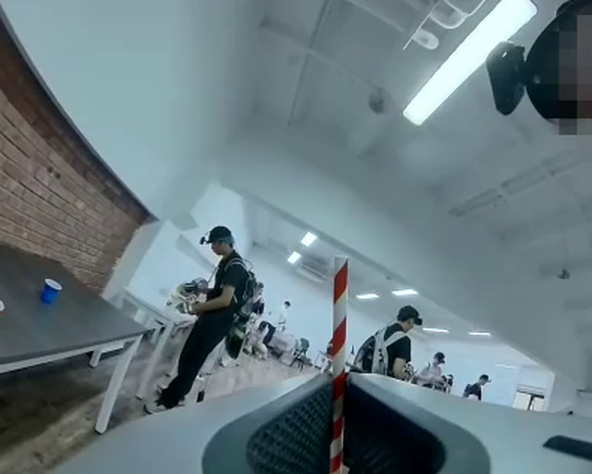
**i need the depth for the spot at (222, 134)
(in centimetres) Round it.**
246 cm

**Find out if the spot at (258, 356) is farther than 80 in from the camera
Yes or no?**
Yes

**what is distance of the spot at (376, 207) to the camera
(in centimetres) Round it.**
268 cm

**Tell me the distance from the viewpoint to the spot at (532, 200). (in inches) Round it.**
74 in

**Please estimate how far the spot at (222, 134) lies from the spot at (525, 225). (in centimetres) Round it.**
406 cm

